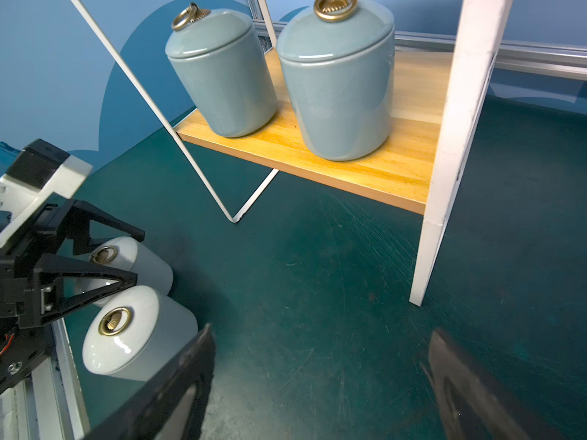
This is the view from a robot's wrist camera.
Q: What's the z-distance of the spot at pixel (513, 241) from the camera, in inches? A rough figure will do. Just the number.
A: 11
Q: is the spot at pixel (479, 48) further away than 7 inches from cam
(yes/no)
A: no
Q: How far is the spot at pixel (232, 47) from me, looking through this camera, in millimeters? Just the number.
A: 195
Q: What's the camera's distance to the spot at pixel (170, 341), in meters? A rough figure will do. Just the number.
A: 0.28
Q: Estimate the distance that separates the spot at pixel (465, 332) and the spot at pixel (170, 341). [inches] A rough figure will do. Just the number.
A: 12
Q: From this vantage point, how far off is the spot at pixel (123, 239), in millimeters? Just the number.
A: 333
